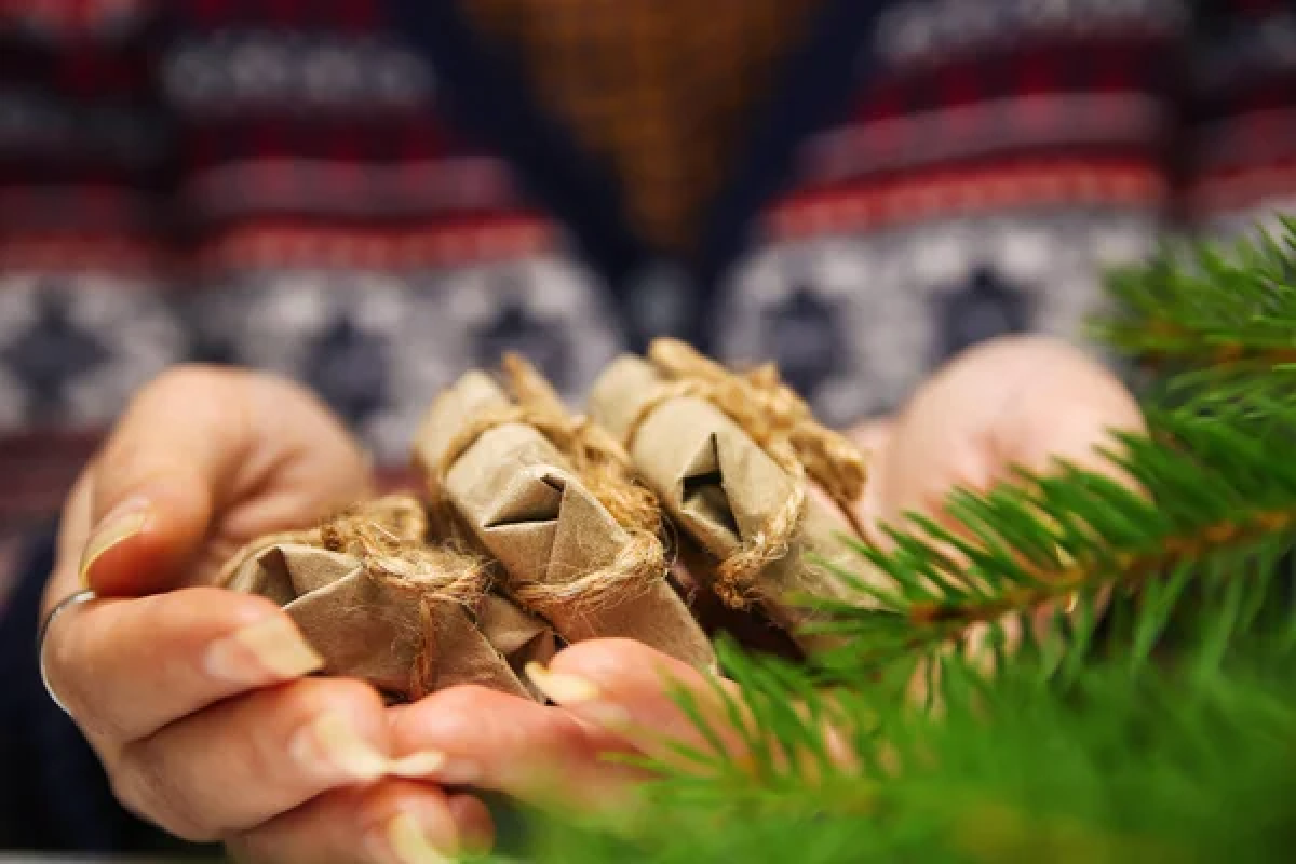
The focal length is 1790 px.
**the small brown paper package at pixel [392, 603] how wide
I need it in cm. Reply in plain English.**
The breadth of the small brown paper package at pixel [392, 603] is about 2.6 cm.

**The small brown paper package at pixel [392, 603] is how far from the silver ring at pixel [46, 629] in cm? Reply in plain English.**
distance from the silver ring at pixel [46, 629] to the small brown paper package at pixel [392, 603] is roughly 6.6 cm

